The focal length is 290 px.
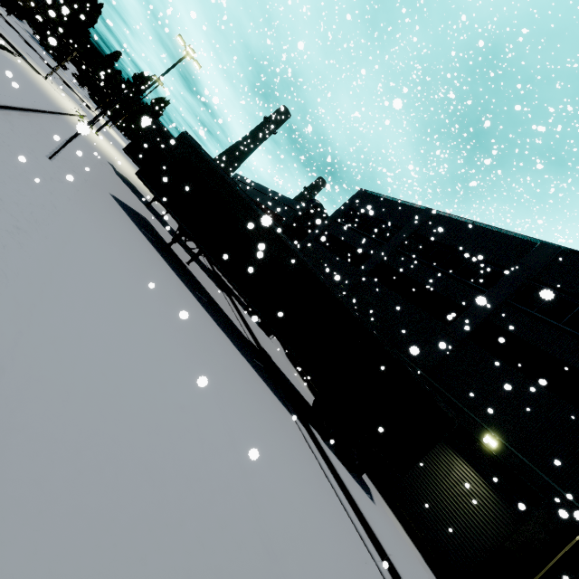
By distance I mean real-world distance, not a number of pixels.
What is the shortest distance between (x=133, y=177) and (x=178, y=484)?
2499 cm

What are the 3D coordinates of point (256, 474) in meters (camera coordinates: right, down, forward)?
(-0.60, 3.37, 5.28)

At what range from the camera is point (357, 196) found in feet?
91.3

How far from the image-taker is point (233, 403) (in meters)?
6.82

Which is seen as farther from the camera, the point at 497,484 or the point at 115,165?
the point at 115,165

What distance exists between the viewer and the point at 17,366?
9.84 feet

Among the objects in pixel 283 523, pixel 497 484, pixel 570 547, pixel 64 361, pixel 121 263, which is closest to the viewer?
pixel 64 361

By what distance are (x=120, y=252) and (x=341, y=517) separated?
350 inches

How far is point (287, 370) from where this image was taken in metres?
14.2

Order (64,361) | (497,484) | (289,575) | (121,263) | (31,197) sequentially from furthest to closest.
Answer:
(497,484) → (121,263) → (31,197) → (289,575) → (64,361)

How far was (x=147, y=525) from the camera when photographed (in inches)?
114

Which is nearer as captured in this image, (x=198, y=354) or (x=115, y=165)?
(x=198, y=354)

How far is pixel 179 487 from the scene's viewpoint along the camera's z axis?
11.8 feet

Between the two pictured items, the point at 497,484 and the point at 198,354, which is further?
the point at 497,484

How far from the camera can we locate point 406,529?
11.8 meters

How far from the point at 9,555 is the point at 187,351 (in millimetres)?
4907

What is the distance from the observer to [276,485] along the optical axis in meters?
5.57

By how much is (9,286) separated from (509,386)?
28.0 ft

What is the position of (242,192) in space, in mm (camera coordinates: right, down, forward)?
(-1912, -3916, 11656)

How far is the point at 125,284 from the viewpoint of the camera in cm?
671

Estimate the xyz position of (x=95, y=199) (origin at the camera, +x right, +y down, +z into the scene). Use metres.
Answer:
(-6.60, -3.06, 9.85)

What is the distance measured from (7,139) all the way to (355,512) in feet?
42.4

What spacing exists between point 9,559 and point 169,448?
2050 millimetres
